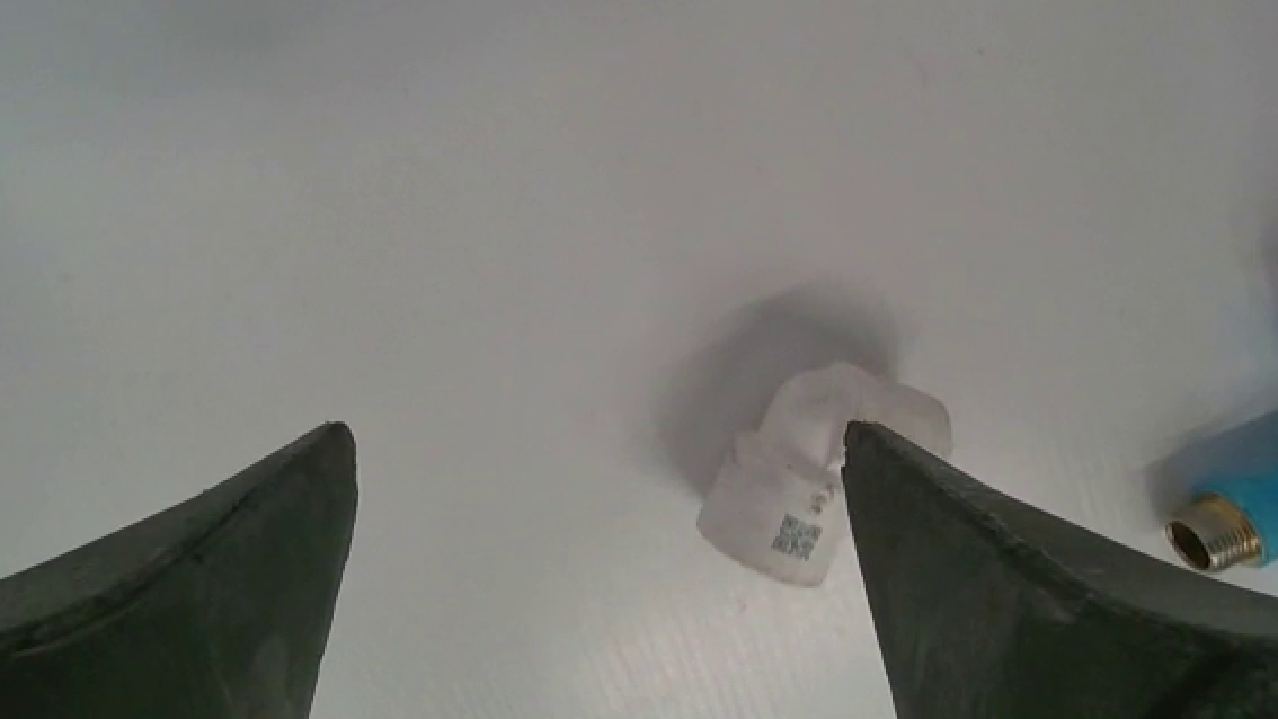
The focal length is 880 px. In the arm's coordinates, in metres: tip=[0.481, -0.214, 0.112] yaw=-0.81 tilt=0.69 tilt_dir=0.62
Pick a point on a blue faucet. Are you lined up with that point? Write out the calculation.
Blue faucet: pixel (1238, 521)
Going straight down, the gripper lands at: (563, 341)
Offset right in the picture ≈ 0.195 m
Offset up in the picture ≈ -0.057 m
Picture right, in the arm's axes = (cos(yaw), sin(yaw)) = (cos(-0.81), sin(-0.81)) = (0.689, -0.724)
Picture up, in the arm's axes = (-sin(yaw), cos(yaw)) = (0.724, 0.689)
Move = offset right · picture right + offset up · picture up = 0.195 · (0.689, -0.724) + (-0.057) · (0.724, 0.689) = (0.093, -0.180) m
Target = tip + move = (0.481, -0.214) + (0.093, -0.180) = (0.574, -0.394) m
Length of the move = √(0.093² + (-0.180)²) = 0.203 m
Lined up (within 0.02 m)? 0.203 ≥ 0.02, so no
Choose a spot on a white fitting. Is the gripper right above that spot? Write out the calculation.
White fitting: pixel (776, 515)
Going straight down, the gripper lands at: (563, 341)
Offset right in the picture ≈ 0.051 m
Offset up in the picture ≈ -0.040 m
Picture right, in the arm's axes = (cos(yaw), sin(yaw)) = (cos(-0.81), sin(-0.81)) = (0.689, -0.724)
Picture up, in the arm's axes = (-sin(yaw), cos(yaw)) = (0.724, 0.689)
Move = offset right · picture right + offset up · picture up = 0.051 · (0.689, -0.724) + (-0.040) · (0.724, 0.689) = (0.006, -0.064) m
Target = tip + move = (0.481, -0.214) + (0.006, -0.064) = (0.487, -0.278) m
Length of the move = √(0.006² + (-0.064)²) = 0.064 m
Lined up (within 0.02 m)? 0.064 ≥ 0.02, so no
